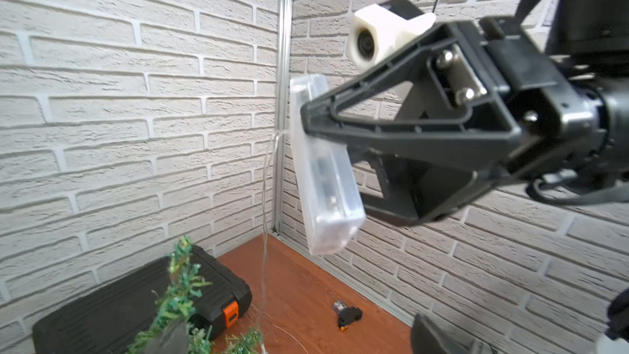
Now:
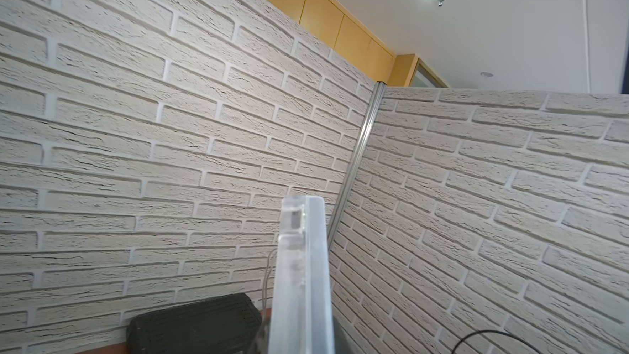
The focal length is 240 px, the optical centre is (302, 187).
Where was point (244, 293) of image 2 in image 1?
[195, 244]
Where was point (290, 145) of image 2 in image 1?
[179, 33]
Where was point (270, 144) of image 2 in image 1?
[142, 34]
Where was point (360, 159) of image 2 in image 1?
[289, 41]
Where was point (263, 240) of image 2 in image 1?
[193, 178]
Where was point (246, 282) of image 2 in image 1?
[191, 231]
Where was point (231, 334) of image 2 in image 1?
hidden
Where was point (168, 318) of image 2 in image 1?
[89, 304]
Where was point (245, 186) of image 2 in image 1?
[132, 110]
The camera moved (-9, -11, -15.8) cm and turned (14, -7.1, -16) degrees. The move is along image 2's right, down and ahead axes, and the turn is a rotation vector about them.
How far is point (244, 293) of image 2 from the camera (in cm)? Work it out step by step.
In image 1: (195, 244)
Lens distortion: small, but non-square pixels can throw off triangulation
Estimated depth: about 91.1 cm
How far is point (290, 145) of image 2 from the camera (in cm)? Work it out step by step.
In image 1: (179, 33)
Lens distortion: small, but non-square pixels can throw off triangulation
Estimated depth: about 81.6 cm
